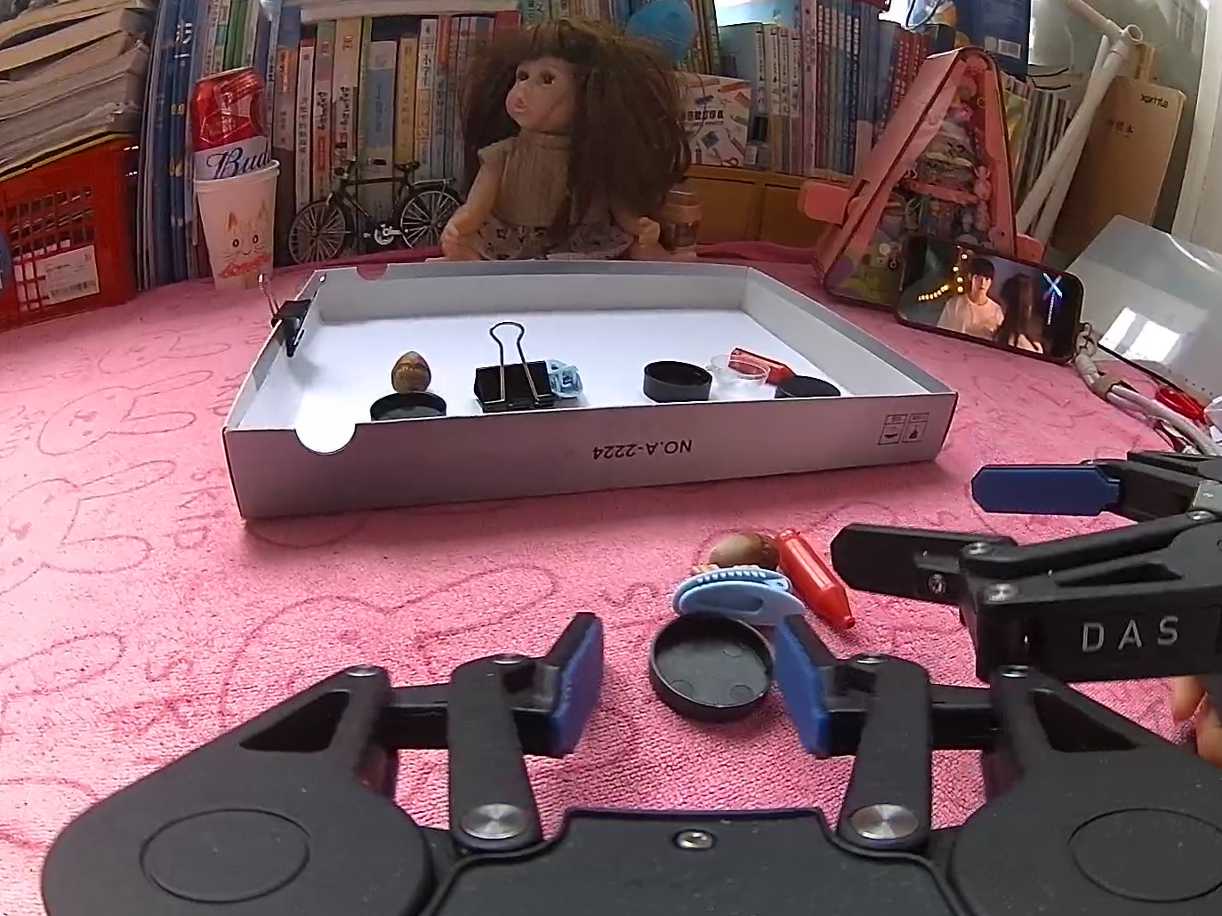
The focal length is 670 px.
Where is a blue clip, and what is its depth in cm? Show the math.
Position in the image: (734, 598)
Edge pixels: (679, 584), (804, 604)
Size in the image = √((804 - 679)² + (604 - 584)²) = 127 px
Real size ≈ 3.5 cm
Depth = focal length × real size / size in the image = 670 × 3.5 / 127 = 18.5 cm
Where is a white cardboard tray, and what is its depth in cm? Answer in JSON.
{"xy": [591, 463], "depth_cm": 23.2}
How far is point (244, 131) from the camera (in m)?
0.370
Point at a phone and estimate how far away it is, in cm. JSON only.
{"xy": [986, 304], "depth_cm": 50.2}
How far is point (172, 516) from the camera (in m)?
0.188
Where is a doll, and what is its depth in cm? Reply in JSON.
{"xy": [556, 148], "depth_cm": 48.6}
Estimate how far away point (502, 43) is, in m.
0.455
